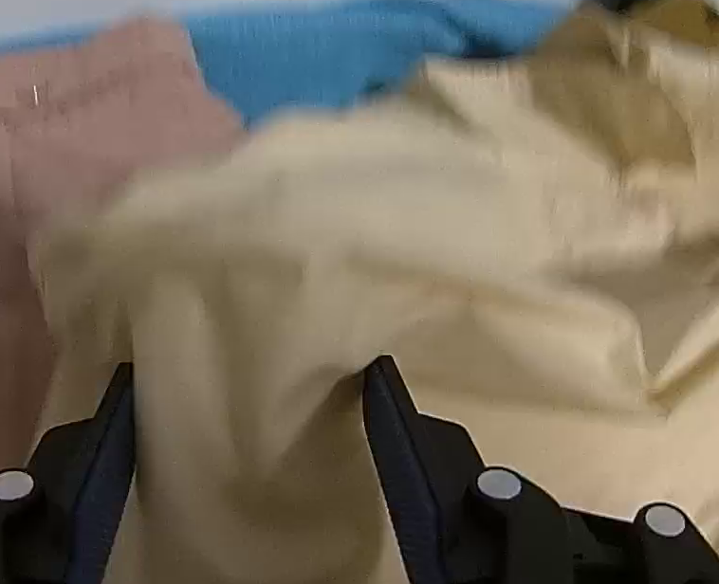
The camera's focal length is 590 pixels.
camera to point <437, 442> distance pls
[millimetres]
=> 105 millimetres.
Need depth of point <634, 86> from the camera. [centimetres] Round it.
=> 27 centimetres.
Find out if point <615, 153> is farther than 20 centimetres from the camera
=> Yep.
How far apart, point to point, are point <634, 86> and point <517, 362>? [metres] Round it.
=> 0.17 metres.
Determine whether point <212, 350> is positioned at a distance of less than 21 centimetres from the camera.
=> Yep.
